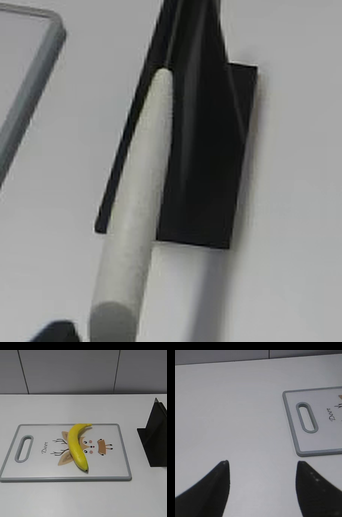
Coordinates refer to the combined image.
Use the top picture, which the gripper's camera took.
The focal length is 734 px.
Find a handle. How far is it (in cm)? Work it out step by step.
Pixel: (137, 231)
Edges: (111, 213), (158, 222)
Size in the image = √((158 − 111)² + (222 − 213)²) = 48 px
True size ≈ 1.9 cm
Distance from the camera = focal length × true size ÷ size in the image = 734 × 1.9 ÷ 48 = 29.1 cm
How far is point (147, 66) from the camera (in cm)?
33.8
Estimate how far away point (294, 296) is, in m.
0.407
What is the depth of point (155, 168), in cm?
30.1
